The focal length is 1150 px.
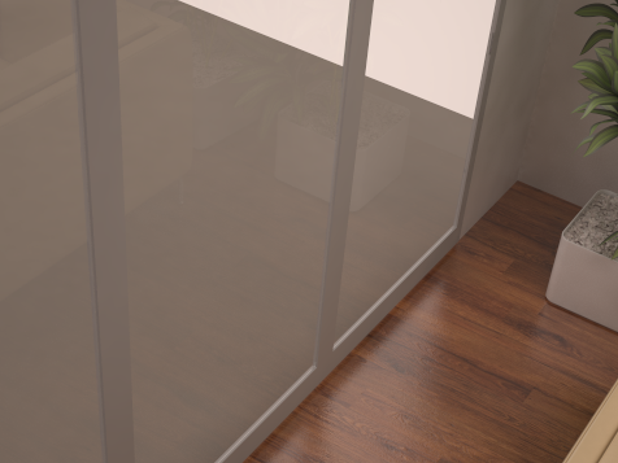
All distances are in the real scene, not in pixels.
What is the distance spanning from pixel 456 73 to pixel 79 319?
6.04 feet

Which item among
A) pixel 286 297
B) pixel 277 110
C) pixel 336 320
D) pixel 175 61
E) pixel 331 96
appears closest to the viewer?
pixel 175 61

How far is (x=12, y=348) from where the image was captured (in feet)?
7.78

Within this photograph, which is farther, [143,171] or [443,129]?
[443,129]

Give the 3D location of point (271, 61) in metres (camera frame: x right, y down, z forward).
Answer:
(-0.09, -0.41, 2.82)

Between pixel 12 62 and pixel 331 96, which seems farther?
pixel 331 96

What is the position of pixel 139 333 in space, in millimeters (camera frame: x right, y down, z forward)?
(-405, 248, 2778)

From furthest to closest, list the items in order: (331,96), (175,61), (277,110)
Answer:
(331,96)
(277,110)
(175,61)

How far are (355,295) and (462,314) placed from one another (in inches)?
23.6

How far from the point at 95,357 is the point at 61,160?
567 millimetres

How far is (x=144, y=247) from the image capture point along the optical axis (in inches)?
104

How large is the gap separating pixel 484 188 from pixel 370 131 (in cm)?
135

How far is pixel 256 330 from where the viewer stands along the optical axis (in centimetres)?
334

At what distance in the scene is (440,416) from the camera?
3868 millimetres

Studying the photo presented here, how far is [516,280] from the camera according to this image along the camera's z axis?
4503 mm

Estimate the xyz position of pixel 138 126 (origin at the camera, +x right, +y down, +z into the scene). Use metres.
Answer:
(-0.35, -0.22, 2.45)

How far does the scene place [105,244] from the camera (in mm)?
2500

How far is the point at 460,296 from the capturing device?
173 inches

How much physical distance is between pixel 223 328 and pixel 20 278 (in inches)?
36.5

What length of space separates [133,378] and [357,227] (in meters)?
1.10

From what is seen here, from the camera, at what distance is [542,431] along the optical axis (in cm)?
385

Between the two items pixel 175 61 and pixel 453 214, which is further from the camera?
pixel 453 214

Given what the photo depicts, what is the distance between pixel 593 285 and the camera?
13.9 ft
